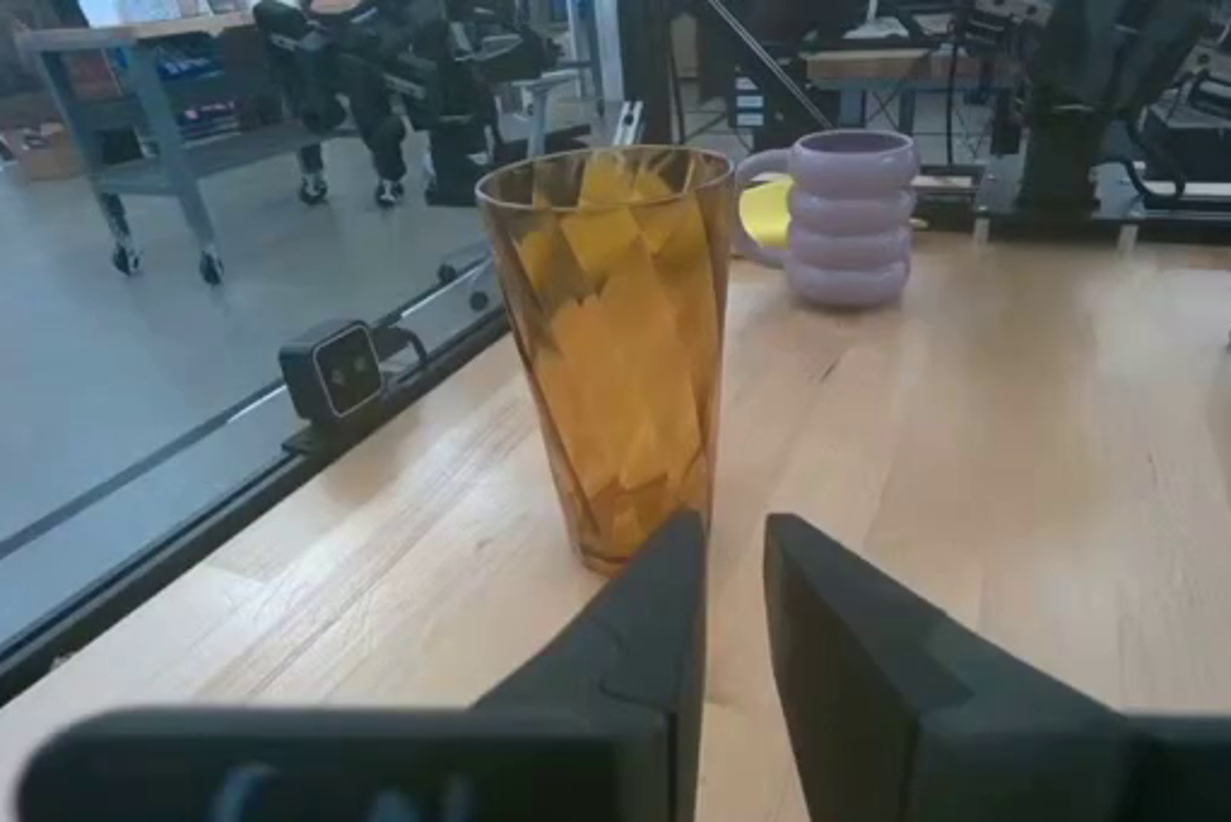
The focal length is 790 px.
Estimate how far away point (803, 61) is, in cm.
182.0
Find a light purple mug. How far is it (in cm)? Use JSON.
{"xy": [844, 261], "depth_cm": 53.2}
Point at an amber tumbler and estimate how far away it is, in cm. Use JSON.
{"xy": [608, 218], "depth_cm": 24.1}
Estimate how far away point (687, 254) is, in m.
0.26
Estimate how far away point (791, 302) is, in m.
0.58
